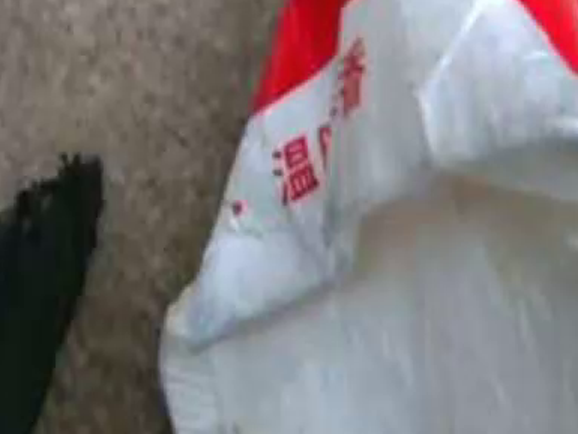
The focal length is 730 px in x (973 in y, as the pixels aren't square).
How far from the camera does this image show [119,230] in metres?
0.128

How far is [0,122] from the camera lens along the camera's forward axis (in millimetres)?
124

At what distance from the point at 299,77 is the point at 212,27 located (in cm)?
2.7

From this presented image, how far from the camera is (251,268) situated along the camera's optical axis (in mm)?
117

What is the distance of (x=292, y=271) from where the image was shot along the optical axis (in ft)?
0.378

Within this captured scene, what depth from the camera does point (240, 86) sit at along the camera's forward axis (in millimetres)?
136

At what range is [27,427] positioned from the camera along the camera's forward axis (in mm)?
102

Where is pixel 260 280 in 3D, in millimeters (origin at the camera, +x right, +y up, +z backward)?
(-4, -7, -117)

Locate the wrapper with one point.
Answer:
(466, 278)

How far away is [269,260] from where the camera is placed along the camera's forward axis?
116 mm

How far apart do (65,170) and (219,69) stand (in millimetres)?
32

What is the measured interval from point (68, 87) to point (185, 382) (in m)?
0.043

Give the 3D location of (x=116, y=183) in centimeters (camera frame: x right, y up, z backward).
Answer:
(-2.9, 0.4, -12.9)

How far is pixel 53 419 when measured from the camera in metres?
0.123
